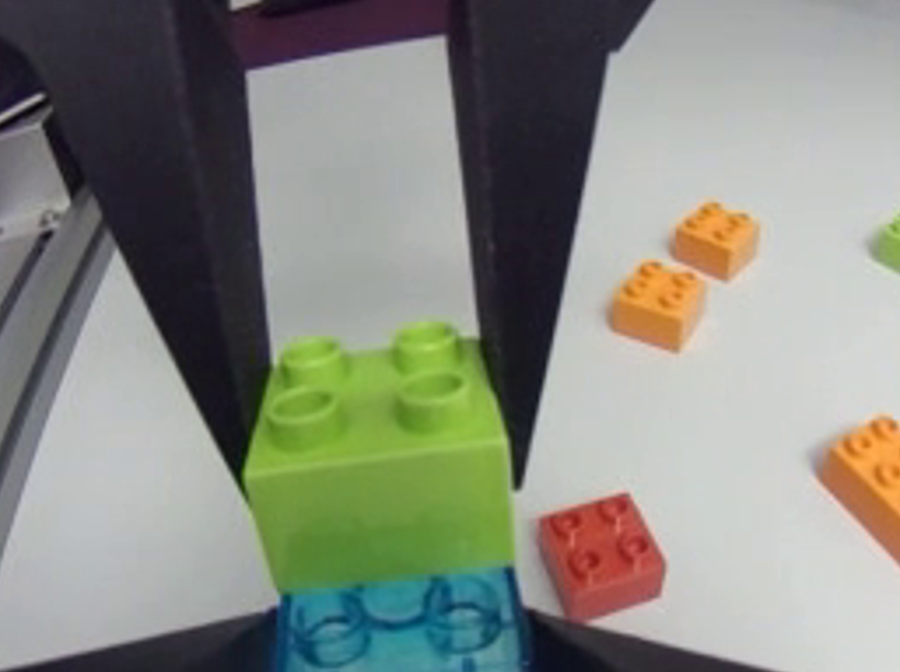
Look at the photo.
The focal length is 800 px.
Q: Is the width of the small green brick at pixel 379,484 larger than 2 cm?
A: Yes.
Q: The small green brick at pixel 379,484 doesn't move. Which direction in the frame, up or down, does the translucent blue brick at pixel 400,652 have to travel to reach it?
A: up
